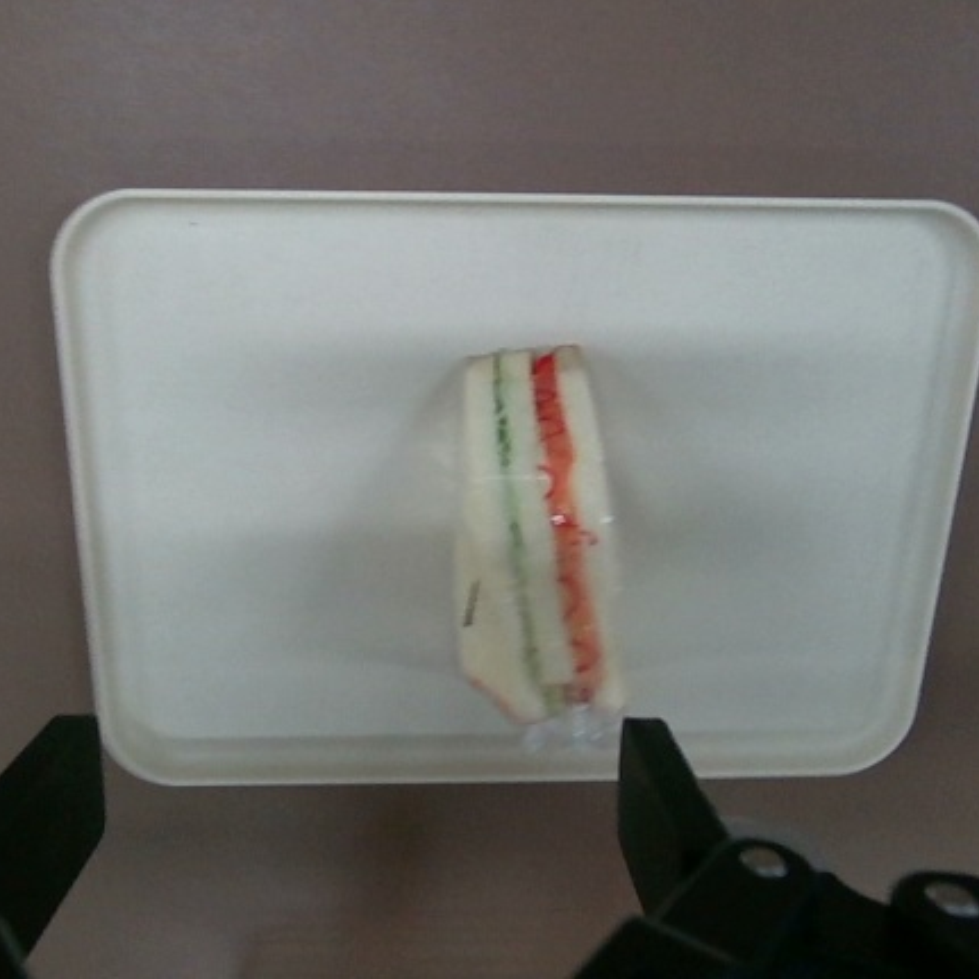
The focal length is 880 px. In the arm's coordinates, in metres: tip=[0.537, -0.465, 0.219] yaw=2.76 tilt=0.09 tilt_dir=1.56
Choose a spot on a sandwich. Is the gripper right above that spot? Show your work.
Sandwich: at (534, 537)
Where the gripper would land: (384, 441)
Offset right in the image ≈ 0.056 m
Offset up in the image ≈ -0.021 m
Image right, in the arm's axes = (cos(yaw), sin(yaw)) = (cos(2.76), sin(2.76)) = (-0.928, 0.372)
Image up, in the arm's axes = (-sin(yaw), cos(yaw)) = (-0.372, -0.928)
Move = offset right × image right + offset up × image up = 0.056 × (-0.928, 0.372) + (-0.021) × (-0.372, -0.928) = (-0.044, 0.040) m
New position = tip + move = (0.537, -0.465) + (-0.044, 0.040) = (0.493, -0.425) m
Distance to move = √((-0.044)² + 0.040²) = 0.059 m
Lined up (within 0.02 m)? 0.059 ≥ 0.02, so no
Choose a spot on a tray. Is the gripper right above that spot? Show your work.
Tray: at (266, 366)
Where the gripper would land: (384, 441)
Offset right in the image ≈ -0.048 m
Offset up in the image ≈ 0.034 m
Image right, in the arm's axes = (cos(yaw), sin(yaw)) = (cos(2.76), sin(2.76)) = (-0.928, 0.372)
Image up, in the arm's axes = (-sin(yaw), cos(yaw)) = (-0.372, -0.928)
Move = offset right × image right + offset up × image up = -0.048 × (-0.928, 0.372) + 0.034 × (-0.372, -0.928) = (0.032, -0.049) m
New position = tip + move = (0.537, -0.465) + (0.032, -0.049) = (0.569, -0.514) m
Distance to move = √(0.032² + (-0.049)²) = 0.059 m
Lined up (within 0.02 m)? 0.059 ≥ 0.02, so no
